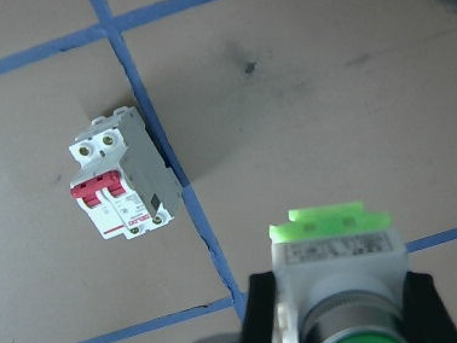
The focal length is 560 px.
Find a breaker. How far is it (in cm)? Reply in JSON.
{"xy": [119, 190], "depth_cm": 36.3}
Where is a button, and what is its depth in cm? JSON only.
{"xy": [337, 300], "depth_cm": 14.0}
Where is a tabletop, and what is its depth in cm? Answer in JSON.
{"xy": [328, 58], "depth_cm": 39.2}
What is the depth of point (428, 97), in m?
0.402
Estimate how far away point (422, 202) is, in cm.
43.2
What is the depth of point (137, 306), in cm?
46.7
